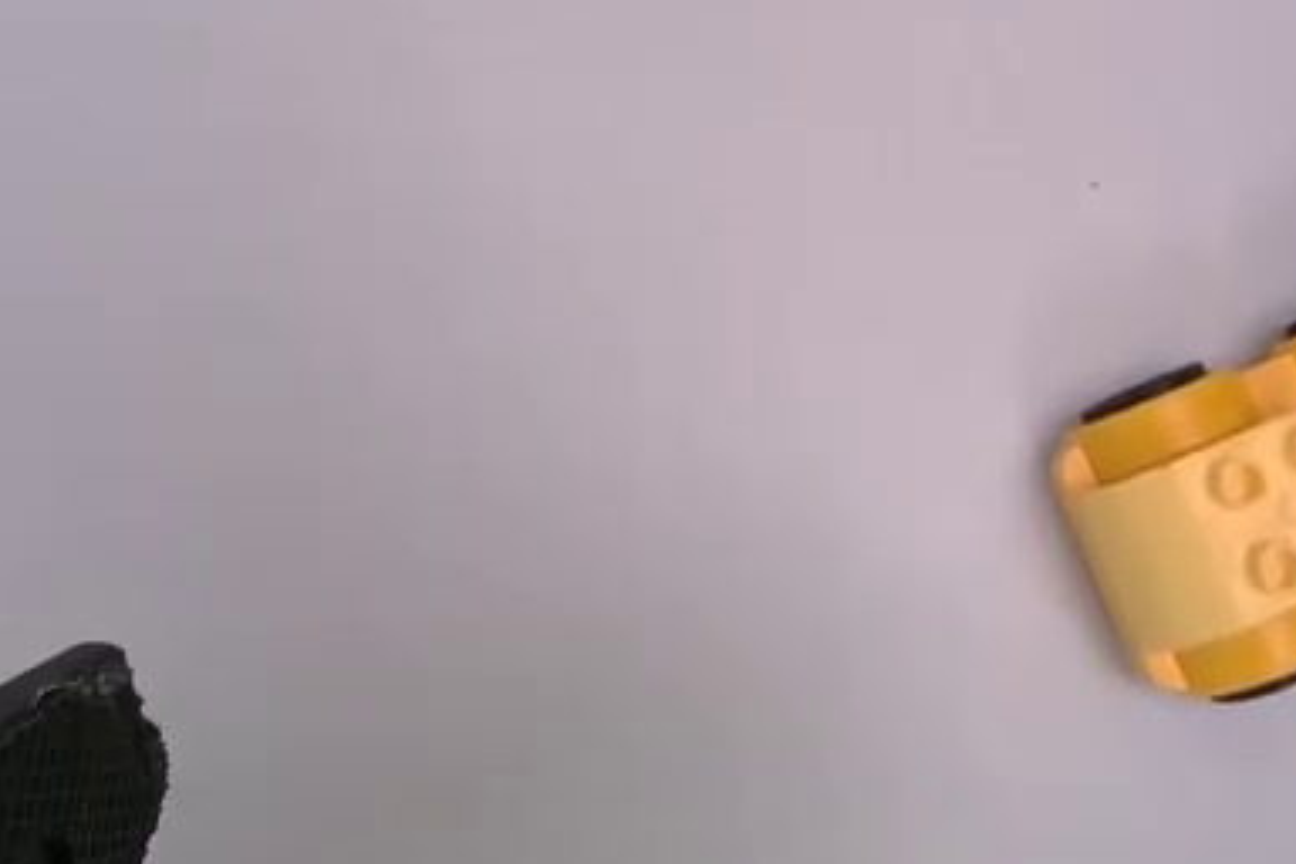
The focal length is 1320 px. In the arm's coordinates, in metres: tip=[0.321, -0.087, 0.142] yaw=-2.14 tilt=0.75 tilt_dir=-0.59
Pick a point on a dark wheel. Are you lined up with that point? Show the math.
Dark wheel: at (1145, 389)
Spot straight below the gripper: (773, 673)
Offset right in the picture ≈ 0.075 m
Offset up in the picture ≈ 0.054 m
Picture right, in the arm's axes = (cos(yaw), sin(yaw)) = (cos(-2.14), sin(-2.14)) = (-0.539, -0.842)
Picture up, in the arm's axes = (-sin(yaw), cos(yaw)) = (0.842, -0.539)
Move = offset right × picture right + offset up × picture up = 0.075 × (-0.539, -0.842) + 0.054 × (0.842, -0.539) = (0.005, -0.092) m
New position = tip + move = (0.321, -0.087) + (0.005, -0.092) = (0.326, -0.179) m
Length of the move = √(0.005² + (-0.092)²) = 0.092 m
Lined up (within 0.02 m)? 0.092 ≥ 0.02, so no
